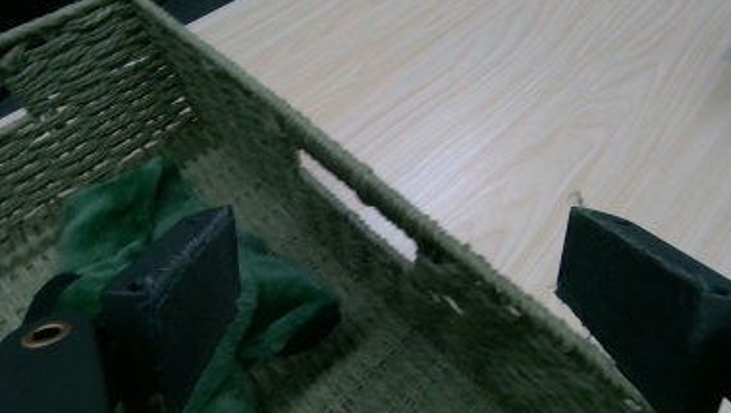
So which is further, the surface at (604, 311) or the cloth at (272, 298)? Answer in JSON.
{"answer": "cloth at (272, 298)"}
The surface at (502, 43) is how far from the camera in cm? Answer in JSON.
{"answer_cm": 39.6}
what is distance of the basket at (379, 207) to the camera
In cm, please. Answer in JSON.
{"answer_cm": 16.5}
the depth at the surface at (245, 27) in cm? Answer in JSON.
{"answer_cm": 41.6}
